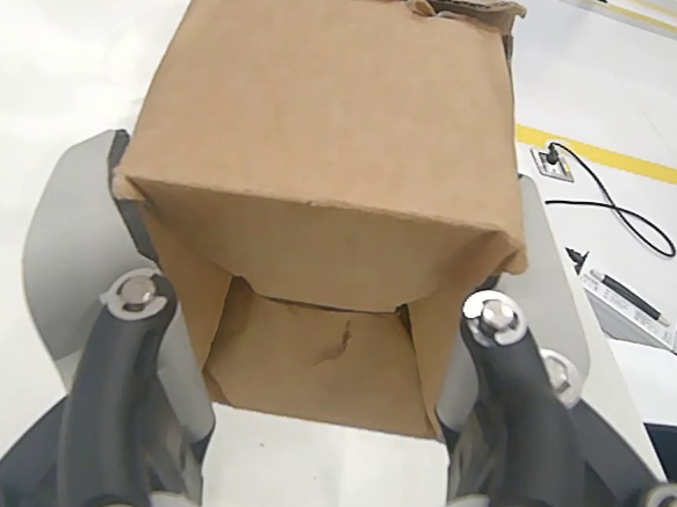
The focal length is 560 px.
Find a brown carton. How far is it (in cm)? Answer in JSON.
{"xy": [317, 165], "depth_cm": 10.2}
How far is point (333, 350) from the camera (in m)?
0.14
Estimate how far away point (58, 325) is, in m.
0.09
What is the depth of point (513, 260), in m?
0.10
